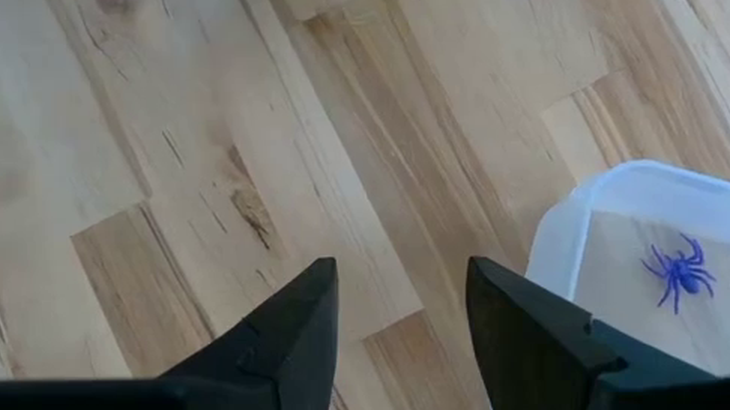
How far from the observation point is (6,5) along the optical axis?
231 mm

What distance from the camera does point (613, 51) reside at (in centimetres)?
22.6

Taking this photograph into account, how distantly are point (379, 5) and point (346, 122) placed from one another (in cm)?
5.9

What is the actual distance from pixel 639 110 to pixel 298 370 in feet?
0.719

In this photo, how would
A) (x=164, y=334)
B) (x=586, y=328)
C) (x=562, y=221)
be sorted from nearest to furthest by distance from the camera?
1. (x=586, y=328)
2. (x=562, y=221)
3. (x=164, y=334)

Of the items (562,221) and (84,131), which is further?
(84,131)

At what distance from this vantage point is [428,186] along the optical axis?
0.735 ft

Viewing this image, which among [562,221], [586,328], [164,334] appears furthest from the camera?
[164,334]

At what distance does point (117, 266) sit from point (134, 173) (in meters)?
0.044

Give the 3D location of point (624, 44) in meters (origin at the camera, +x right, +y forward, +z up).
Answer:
(0.122, 0.226, 0.076)

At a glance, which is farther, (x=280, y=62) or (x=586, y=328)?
(x=280, y=62)

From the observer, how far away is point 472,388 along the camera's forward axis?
21.9 cm

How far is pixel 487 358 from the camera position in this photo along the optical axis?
0.307ft

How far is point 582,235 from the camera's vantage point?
0.520ft

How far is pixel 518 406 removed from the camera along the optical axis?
0.262ft

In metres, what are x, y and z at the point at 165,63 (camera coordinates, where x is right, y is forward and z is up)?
(-0.095, 0.229, 0.067)

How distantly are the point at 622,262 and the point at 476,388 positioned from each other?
0.284 ft

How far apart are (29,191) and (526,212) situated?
0.232m

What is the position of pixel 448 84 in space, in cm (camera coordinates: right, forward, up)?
(3.9, 22.6, 5.6)

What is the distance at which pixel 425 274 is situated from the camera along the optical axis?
0.729 feet

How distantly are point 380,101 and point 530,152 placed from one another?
0.241 ft

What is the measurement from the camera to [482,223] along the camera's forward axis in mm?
223

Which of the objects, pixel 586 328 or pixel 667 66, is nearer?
pixel 586 328
